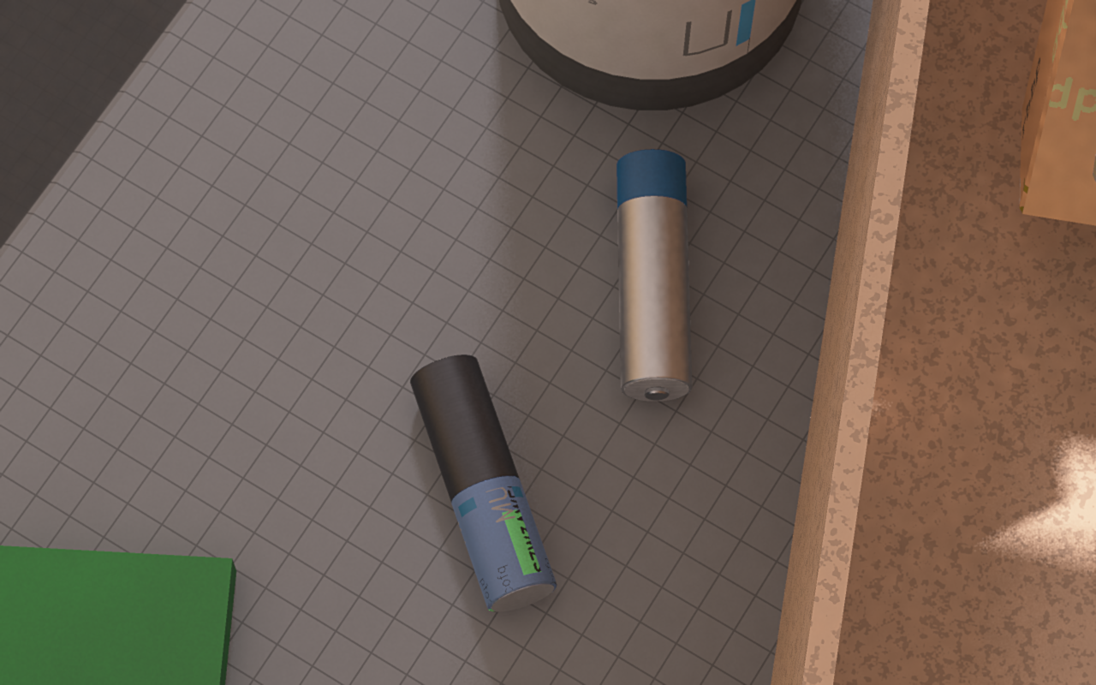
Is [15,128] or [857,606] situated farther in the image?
[15,128]

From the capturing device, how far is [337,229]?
583mm

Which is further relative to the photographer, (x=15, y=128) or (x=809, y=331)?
(x=15, y=128)

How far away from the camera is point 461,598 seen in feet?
1.819

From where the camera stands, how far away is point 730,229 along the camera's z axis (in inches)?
22.95

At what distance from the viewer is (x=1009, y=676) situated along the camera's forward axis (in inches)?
21.49

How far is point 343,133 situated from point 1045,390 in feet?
0.507

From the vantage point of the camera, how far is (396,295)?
1.894ft

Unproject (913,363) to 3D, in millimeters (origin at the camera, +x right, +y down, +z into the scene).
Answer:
(74, 4, 569)

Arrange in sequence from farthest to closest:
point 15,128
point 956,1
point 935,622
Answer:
point 15,128 → point 956,1 → point 935,622

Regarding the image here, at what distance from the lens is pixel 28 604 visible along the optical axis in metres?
0.545

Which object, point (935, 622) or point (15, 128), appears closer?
point (935, 622)

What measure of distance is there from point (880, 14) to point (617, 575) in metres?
0.121

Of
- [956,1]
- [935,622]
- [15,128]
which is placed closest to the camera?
[935,622]

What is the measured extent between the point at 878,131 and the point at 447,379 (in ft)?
0.390

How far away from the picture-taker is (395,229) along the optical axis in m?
0.583

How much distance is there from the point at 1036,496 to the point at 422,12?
6.50 inches

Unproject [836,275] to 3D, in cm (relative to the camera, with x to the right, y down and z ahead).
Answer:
(5.7, -1.3, 55.6)

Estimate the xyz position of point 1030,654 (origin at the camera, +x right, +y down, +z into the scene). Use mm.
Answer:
(94, 61, 547)

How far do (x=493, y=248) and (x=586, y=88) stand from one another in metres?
0.040

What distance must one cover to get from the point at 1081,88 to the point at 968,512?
0.283 feet

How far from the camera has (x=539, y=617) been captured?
55.3 cm

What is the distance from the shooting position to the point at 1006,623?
1.803 ft
